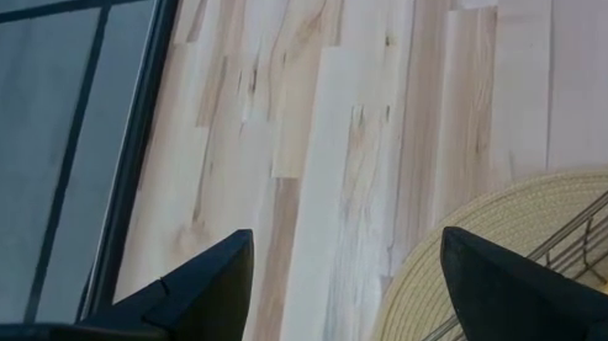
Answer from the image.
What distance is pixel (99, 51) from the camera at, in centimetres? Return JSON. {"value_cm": 206}
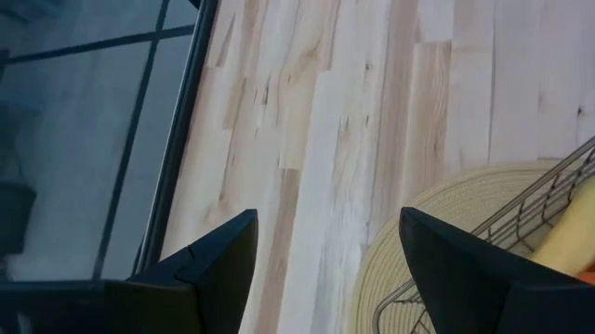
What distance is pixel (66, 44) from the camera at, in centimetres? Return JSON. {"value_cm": 264}
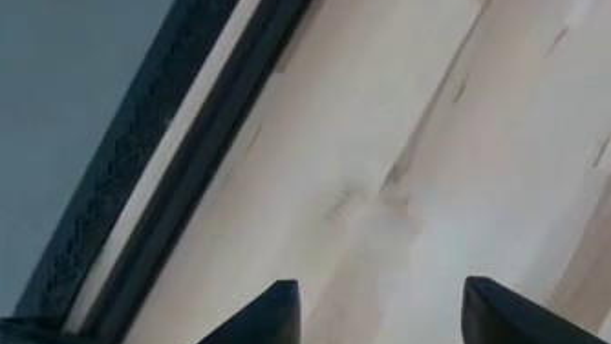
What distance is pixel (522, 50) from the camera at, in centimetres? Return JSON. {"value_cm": 32}
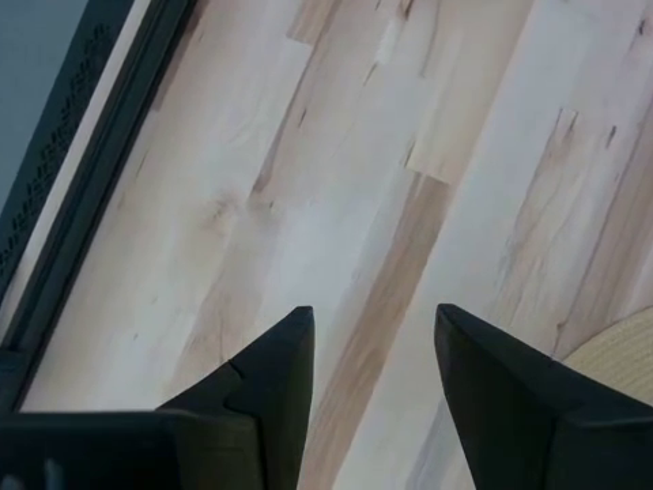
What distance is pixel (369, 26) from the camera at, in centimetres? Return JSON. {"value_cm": 32}
